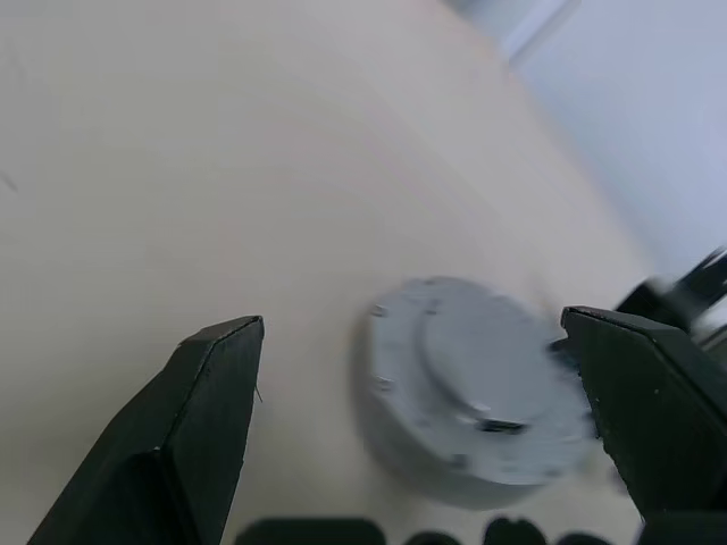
### When you look at this photo, can you tell me which of the two, the spot at pixel (510,391) or the spot at pixel (228,393), is positioned farther away from the camera that took it?
the spot at pixel (510,391)

### Which of these two is further from the camera: the spot at pixel (578,360), the spot at pixel (510,435)?
the spot at pixel (510,435)

### If I'm looking through this camera, how far away is the spot at pixel (654,499)?
70 mm

### Give me the range from the camera to the spot at pixel (410,403).
128 mm

